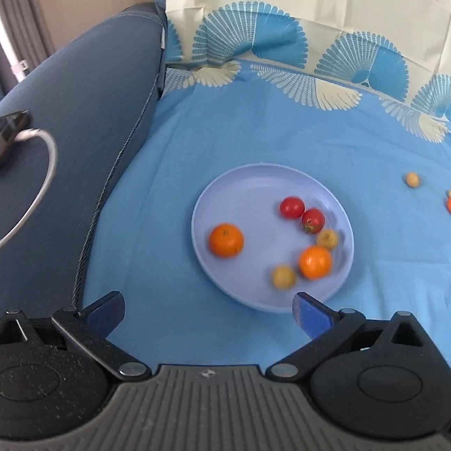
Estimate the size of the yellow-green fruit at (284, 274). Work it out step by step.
True size ~ 2.5 cm
Edge pixels: (284, 265), (284, 289)
Size in the image = 289 - 265 = 24 px
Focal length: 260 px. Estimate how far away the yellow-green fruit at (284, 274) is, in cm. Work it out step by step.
Distance = focal length * true size / size in the image = 260 * 2.5 / 24 = 27.1 cm
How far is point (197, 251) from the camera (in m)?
0.266
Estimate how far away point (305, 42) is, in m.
0.421
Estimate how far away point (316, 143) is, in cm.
39.0
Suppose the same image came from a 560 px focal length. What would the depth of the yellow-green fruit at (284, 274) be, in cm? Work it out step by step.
Distance = focal length * true size / size in the image = 560 * 2.5 / 24 = 58.3 cm
